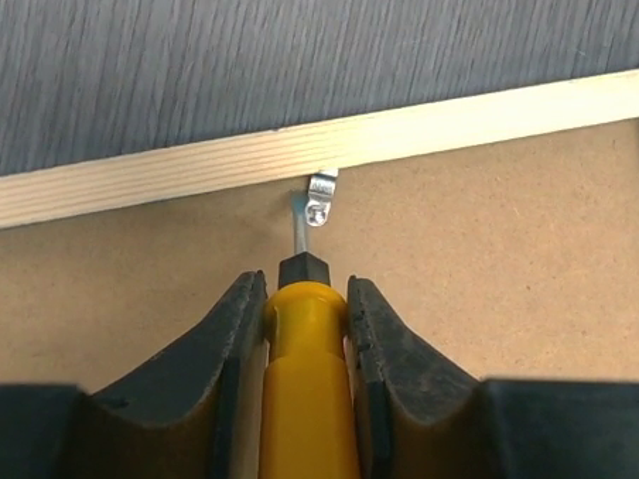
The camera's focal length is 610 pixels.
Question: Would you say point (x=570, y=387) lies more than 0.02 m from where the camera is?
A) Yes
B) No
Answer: A) Yes

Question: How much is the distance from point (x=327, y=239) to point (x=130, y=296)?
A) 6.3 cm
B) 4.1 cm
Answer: A) 6.3 cm

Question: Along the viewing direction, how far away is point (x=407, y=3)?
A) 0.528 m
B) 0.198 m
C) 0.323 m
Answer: B) 0.198 m

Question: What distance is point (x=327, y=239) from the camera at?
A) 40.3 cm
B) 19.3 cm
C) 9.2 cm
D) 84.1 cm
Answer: B) 19.3 cm

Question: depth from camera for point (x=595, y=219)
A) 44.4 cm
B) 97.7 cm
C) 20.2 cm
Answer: C) 20.2 cm

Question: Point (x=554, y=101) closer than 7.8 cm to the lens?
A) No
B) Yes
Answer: A) No

